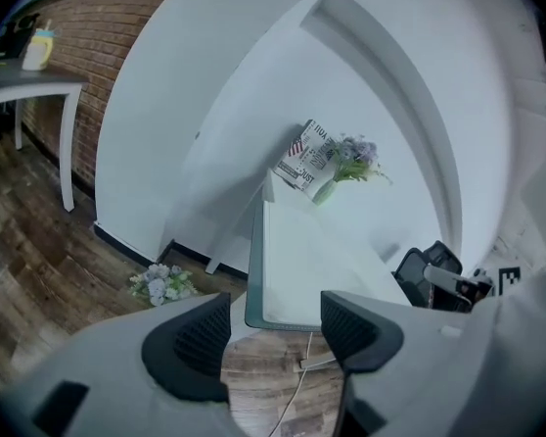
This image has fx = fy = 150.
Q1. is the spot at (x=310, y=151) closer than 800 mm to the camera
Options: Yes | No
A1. Yes

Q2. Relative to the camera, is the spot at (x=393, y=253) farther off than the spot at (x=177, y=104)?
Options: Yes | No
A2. Yes

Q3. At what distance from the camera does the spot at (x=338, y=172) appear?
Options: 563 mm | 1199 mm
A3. 563 mm

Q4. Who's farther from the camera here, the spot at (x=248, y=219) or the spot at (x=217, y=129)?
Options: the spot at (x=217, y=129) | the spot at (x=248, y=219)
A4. the spot at (x=248, y=219)

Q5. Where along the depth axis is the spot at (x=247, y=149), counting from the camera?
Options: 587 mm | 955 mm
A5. 587 mm

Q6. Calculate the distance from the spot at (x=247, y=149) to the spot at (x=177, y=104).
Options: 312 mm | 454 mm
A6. 312 mm

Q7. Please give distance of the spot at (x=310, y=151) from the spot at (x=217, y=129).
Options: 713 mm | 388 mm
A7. 388 mm

